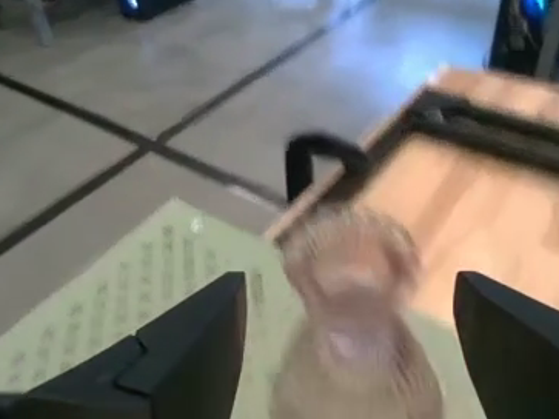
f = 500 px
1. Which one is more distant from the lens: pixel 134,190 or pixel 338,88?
Pixel 338,88
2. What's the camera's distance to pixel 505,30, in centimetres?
229 centimetres
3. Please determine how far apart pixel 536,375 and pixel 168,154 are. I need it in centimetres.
226 centimetres
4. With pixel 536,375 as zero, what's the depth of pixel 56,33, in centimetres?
345 centimetres
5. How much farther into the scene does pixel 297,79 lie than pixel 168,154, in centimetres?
43 centimetres
